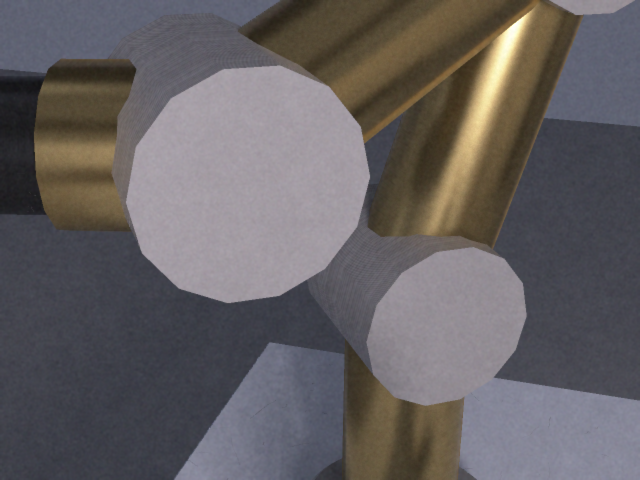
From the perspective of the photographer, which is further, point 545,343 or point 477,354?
point 545,343

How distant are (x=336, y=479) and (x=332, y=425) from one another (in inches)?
4.84

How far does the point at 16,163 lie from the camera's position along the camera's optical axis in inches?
16.59

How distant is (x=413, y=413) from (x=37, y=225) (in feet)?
10.431

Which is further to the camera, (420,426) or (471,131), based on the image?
(420,426)

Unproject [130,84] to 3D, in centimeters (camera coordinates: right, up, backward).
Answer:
(-7.9, 6.5, -41.7)

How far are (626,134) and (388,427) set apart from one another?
4.318 meters

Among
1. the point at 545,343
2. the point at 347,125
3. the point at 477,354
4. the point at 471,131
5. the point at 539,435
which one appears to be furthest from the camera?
the point at 545,343

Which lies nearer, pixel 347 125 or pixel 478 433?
pixel 347 125

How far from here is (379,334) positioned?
55.2cm

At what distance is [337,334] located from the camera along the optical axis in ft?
9.445

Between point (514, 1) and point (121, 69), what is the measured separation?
199 millimetres

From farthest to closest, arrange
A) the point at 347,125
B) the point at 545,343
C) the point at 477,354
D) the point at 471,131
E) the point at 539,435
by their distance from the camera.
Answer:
the point at 545,343 → the point at 539,435 → the point at 477,354 → the point at 471,131 → the point at 347,125

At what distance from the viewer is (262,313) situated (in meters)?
2.993

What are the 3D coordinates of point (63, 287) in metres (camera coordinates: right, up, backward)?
(-0.806, -0.149, -3.139)

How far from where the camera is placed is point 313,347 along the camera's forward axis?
280.9 cm

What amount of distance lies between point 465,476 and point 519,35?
32.7 cm

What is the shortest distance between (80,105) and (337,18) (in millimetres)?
118

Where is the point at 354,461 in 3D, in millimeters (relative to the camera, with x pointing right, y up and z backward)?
(22, -142, -640)

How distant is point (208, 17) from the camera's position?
18.29 inches

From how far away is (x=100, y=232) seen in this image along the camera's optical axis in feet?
11.617

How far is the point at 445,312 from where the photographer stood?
56.1cm

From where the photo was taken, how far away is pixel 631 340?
2863mm
